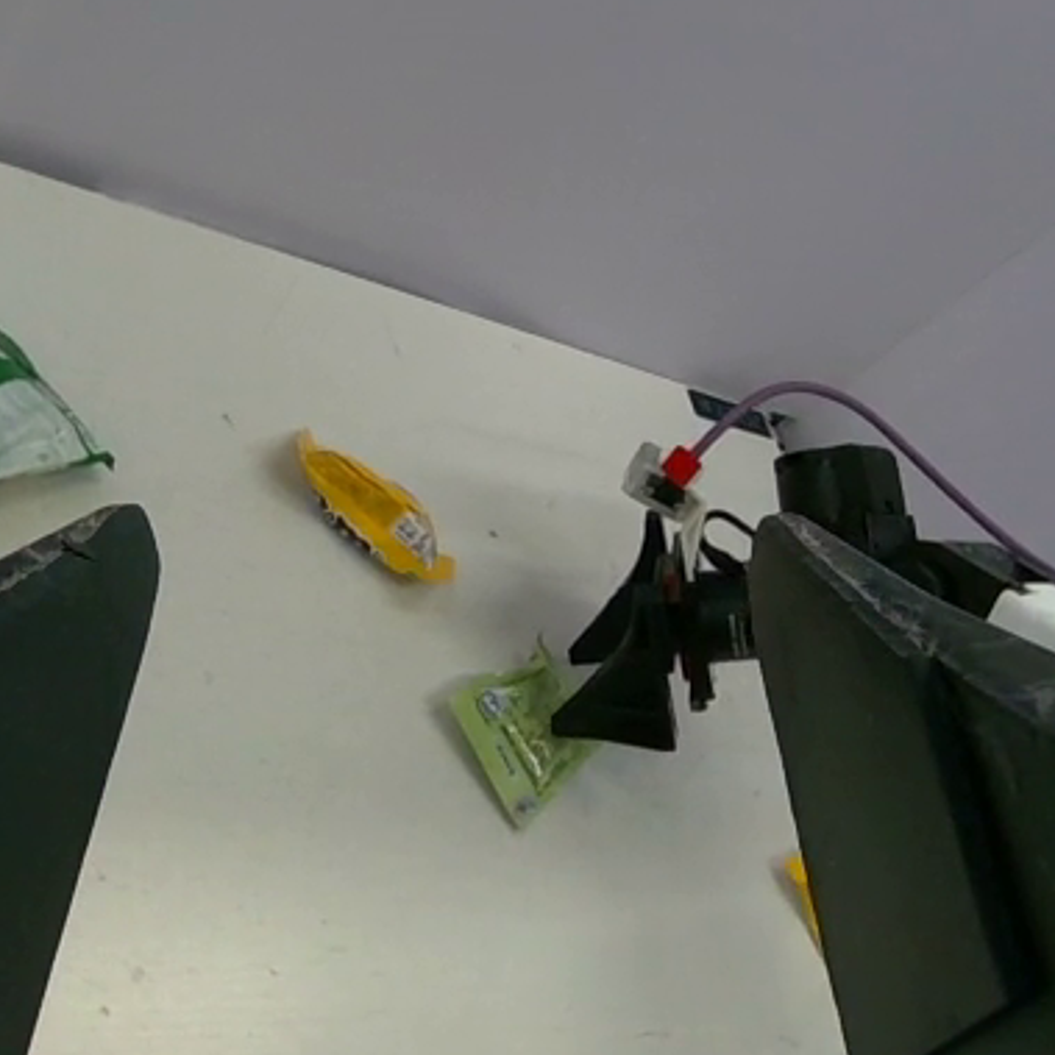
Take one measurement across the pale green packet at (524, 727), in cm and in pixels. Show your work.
True size ≈ 8.1 cm
Opposite edges: (494, 673), (558, 788)
Apparent size = √((558 − 494)² + (788 − 673)²) = 132 px
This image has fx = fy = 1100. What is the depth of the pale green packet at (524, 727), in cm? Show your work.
Depth = focal length × true size ÷ apparent size = 1100 × 8.1 ÷ 132 = 67.5 cm
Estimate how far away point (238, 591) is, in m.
0.634
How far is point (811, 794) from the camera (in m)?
0.121
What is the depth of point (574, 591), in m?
0.797
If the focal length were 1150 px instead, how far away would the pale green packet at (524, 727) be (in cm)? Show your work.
Depth = focal length × true size ÷ apparent size = 1150 × 8.1 ÷ 132 = 70.6 cm
